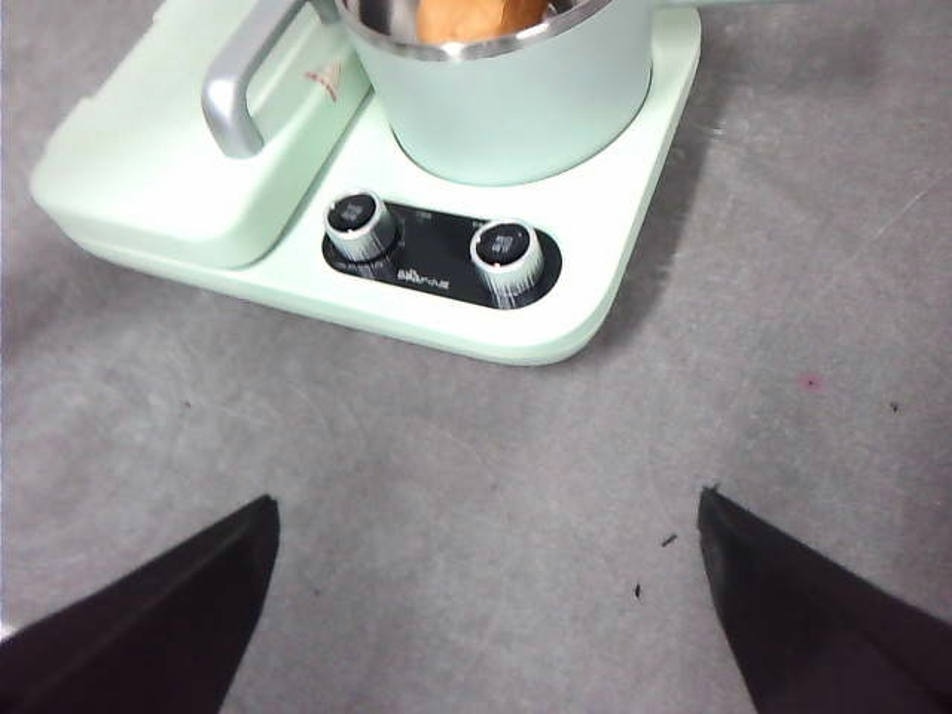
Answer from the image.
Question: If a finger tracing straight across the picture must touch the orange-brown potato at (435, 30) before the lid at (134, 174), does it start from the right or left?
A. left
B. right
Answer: B. right

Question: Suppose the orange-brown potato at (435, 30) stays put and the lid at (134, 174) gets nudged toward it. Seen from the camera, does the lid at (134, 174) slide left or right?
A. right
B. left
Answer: A. right

